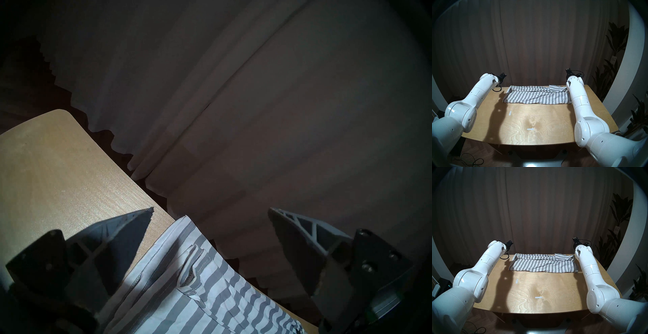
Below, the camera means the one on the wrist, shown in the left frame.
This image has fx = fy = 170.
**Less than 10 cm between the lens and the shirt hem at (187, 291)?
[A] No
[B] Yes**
A

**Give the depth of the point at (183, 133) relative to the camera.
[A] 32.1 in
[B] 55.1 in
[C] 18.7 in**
A

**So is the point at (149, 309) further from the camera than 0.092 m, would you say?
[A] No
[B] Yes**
B

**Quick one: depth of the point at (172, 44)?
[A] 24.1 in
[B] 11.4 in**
A

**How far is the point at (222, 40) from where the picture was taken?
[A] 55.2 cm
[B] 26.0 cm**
A

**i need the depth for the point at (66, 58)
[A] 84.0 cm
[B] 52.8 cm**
A

